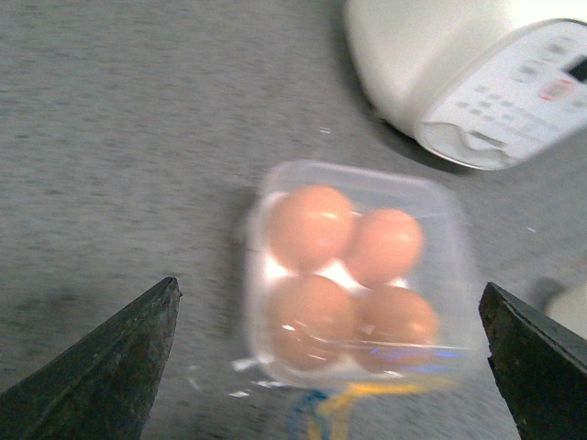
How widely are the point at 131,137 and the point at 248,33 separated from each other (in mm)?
151

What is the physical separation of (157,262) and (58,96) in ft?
0.332

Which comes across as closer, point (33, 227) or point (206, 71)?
point (33, 227)

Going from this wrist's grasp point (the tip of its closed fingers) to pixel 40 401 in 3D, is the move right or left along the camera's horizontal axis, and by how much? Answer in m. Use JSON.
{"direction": "left", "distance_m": 0.051}

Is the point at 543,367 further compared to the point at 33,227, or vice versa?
the point at 33,227

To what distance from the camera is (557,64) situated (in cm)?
23.5

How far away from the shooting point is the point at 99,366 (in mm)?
68

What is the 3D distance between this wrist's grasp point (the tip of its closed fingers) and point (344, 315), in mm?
46

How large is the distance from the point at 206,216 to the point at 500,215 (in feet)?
0.952

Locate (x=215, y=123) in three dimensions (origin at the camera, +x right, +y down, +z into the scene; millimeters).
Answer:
(-49, -64, 230)

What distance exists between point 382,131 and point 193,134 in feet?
0.566

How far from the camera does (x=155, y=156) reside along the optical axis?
7.79 inches

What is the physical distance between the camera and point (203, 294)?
177 millimetres

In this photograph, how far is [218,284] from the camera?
183mm

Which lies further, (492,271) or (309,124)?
(492,271)

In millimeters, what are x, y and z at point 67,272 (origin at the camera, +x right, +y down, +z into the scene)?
(-94, 20, 152)

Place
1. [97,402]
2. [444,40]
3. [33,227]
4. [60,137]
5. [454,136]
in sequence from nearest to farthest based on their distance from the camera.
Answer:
[97,402] → [33,227] → [60,137] → [444,40] → [454,136]

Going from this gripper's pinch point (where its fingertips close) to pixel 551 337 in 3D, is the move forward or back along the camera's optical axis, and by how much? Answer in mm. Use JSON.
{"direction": "back", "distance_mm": 26}

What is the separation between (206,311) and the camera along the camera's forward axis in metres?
0.174

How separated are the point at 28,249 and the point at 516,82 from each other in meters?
0.297

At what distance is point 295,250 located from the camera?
159mm

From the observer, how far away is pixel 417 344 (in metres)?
0.155

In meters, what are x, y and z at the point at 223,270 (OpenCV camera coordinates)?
(-0.036, 0.023, 0.188)

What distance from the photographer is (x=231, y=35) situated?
279 mm

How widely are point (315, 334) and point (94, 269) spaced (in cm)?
9.9

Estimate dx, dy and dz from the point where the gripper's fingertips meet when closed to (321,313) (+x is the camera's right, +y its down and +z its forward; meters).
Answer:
(0.002, 0.012, 0.038)

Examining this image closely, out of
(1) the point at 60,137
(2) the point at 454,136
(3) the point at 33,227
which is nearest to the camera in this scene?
(3) the point at 33,227
